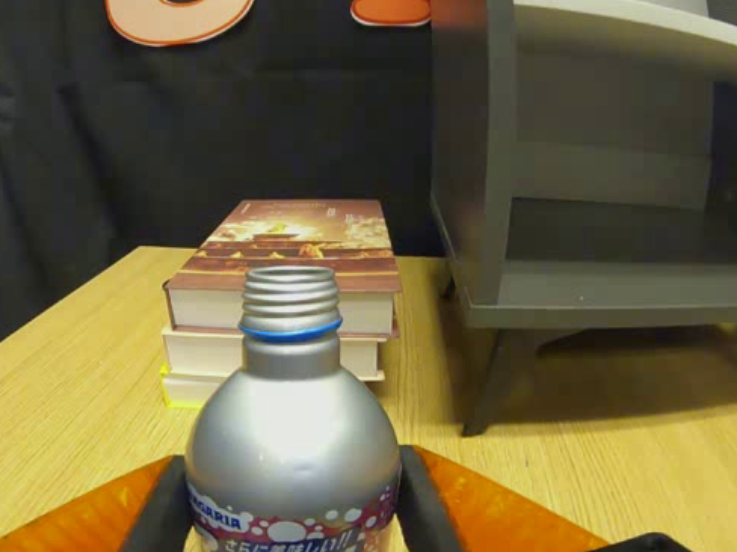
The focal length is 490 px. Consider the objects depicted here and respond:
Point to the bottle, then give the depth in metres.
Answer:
(293, 496), 0.101 metres

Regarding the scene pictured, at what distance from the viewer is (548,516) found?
10.0cm

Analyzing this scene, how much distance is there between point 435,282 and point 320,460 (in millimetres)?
560

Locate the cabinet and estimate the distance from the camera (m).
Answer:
[625, 147], 0.517 m

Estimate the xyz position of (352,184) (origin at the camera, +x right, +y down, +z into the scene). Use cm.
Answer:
(-2.3, -16.0, 73.2)

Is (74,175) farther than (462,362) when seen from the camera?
Yes

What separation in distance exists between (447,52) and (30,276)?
2.787 ft

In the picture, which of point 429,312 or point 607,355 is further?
point 429,312

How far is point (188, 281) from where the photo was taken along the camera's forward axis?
0.36 meters

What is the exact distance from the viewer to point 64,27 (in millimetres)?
637

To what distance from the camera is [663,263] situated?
0.38m

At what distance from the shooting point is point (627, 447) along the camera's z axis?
34.3cm

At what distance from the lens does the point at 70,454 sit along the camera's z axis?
12.18 inches

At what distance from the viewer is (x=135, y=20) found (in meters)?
0.62

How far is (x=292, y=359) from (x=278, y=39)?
26.47 inches

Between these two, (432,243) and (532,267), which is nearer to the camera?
(532,267)

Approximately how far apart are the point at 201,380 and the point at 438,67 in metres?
0.42

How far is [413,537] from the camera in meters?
0.11

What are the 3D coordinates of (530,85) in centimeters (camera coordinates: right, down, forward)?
(19.5, -24.2, 49.4)
